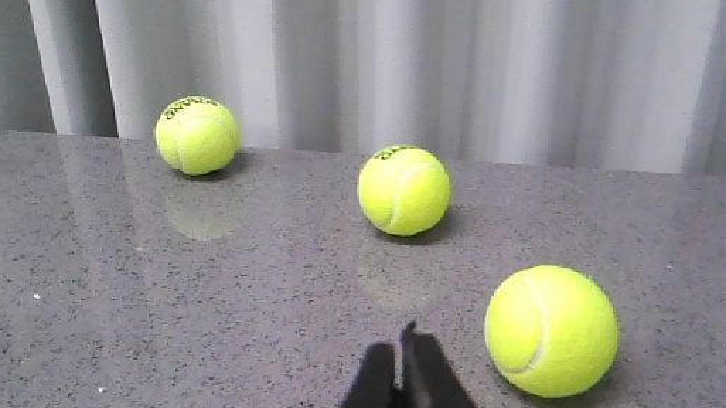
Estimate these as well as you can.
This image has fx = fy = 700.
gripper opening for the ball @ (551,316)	2.6 inches
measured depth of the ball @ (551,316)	13.3 inches
